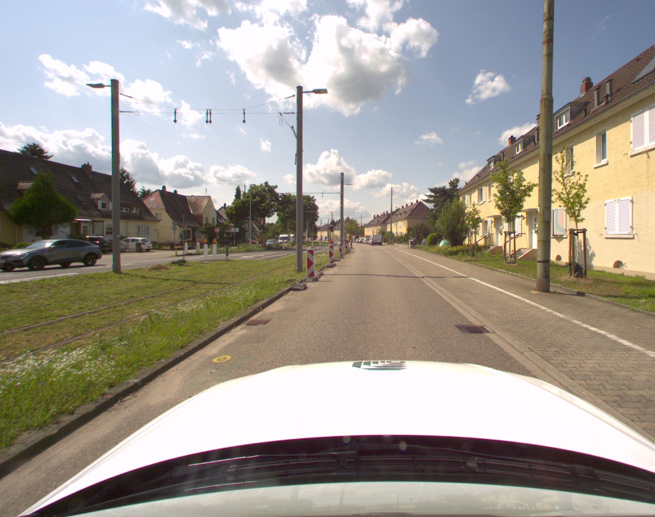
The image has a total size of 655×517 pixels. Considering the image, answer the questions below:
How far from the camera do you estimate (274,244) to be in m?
55.0

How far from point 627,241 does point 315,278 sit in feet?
38.0

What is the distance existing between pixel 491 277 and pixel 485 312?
5536 mm

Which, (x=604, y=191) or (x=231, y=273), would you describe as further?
(x=231, y=273)

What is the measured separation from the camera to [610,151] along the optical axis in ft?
36.2

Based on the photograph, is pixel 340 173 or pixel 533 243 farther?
pixel 340 173

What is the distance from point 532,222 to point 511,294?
13.1 m

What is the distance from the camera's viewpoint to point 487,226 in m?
26.3

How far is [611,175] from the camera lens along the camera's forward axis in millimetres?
11056

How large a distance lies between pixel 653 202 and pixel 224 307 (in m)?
13.4

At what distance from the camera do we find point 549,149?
772 cm

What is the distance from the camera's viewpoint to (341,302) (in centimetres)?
777

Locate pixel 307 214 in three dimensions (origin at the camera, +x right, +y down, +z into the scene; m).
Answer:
(-4.22, -10.39, 78.59)

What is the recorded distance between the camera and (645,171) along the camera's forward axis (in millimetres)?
9501

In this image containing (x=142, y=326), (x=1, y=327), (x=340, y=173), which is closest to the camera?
(x=142, y=326)

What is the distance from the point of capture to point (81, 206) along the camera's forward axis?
127 feet

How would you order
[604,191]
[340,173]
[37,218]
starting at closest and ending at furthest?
[604,191], [37,218], [340,173]

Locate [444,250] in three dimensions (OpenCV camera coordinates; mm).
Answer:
(9528, -632, 25205)

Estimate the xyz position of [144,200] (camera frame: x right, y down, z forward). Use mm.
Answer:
(-28182, -9304, 56027)

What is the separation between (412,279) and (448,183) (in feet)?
220

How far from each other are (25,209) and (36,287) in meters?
23.7

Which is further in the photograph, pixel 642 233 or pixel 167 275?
pixel 167 275

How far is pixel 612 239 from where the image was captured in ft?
36.7
